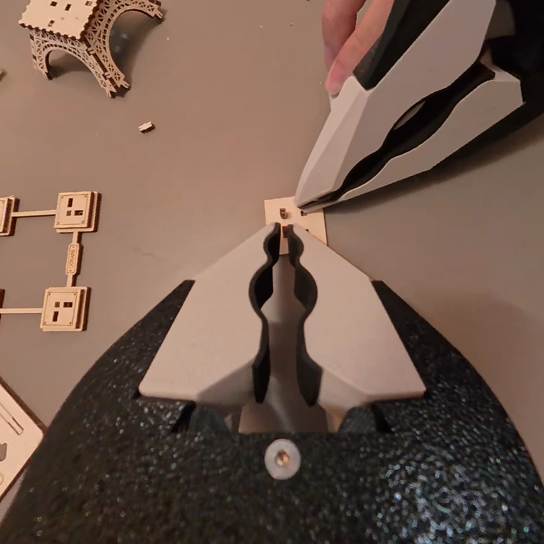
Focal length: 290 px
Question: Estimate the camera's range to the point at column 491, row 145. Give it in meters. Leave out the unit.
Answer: 0.147

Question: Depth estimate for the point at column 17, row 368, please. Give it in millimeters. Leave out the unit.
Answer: 181

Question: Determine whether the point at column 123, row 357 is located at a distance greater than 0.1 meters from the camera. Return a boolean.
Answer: False

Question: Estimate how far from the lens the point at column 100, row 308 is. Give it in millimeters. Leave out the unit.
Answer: 177

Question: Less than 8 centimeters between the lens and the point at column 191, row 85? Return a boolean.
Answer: False

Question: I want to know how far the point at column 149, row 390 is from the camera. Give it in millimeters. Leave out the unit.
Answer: 67

